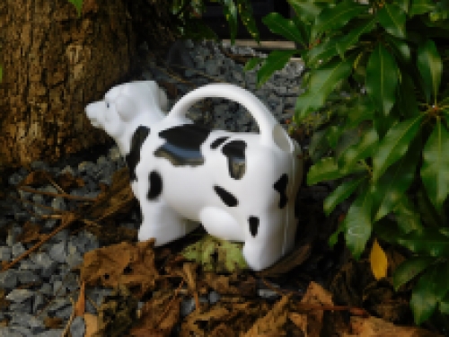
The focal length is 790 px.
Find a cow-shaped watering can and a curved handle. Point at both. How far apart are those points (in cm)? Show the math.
Cow-shaped watering can: pixel (205, 169), depth ≈ 95.5 cm
Curved handle: pixel (234, 96), depth ≈ 95.3 cm
Difference in the image plane ≈ 9.4 cm
Depth difference = 95.5 − 95.3 = 0.2 cm
Total distance = √(difference in the image plane² + depth difference²) = √(9.4² + 0.2²) = 9.4 cm
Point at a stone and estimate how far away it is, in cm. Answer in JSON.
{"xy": [20, 296], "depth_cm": 99.8}
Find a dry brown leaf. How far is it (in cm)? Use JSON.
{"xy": [121, 266], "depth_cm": 100.4}
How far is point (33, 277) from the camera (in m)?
1.031
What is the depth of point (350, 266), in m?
0.963
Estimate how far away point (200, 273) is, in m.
1.003
